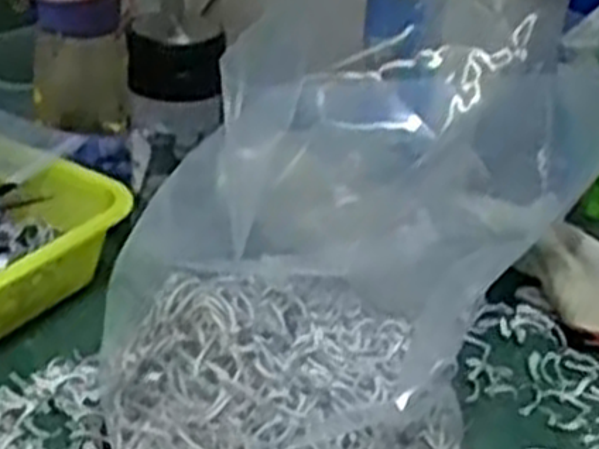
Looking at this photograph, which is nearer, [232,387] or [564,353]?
[232,387]

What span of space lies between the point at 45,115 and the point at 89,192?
0.574 ft

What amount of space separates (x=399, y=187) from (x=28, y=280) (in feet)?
0.955

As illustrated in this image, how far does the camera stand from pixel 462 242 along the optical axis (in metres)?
0.835

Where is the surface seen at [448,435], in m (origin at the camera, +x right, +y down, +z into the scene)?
(0.088, 0.124, 0.643)

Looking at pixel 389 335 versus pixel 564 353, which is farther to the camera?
pixel 564 353

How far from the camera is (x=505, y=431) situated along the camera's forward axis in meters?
0.693

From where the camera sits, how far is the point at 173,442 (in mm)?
565

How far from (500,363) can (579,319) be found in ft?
0.266

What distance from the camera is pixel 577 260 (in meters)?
0.794

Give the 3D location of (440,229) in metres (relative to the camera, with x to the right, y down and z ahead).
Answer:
(0.107, 0.004, 0.838)

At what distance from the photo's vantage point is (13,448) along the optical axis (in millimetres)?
647

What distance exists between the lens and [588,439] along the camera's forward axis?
2.265 feet

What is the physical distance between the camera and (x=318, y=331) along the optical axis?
64.8 cm

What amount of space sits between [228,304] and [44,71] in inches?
16.39

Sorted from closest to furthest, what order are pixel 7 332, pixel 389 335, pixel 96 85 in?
pixel 389 335 → pixel 7 332 → pixel 96 85

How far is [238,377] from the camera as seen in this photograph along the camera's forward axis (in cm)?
59.5

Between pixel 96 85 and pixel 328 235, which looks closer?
pixel 328 235

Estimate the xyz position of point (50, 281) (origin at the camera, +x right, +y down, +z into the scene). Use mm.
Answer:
(-172, 40, 770)

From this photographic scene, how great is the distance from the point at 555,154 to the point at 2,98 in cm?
78.2

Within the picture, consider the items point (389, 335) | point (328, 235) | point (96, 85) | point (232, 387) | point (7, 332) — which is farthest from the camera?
point (96, 85)

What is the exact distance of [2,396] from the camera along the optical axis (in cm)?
69.1

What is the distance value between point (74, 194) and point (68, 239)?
1.84 inches
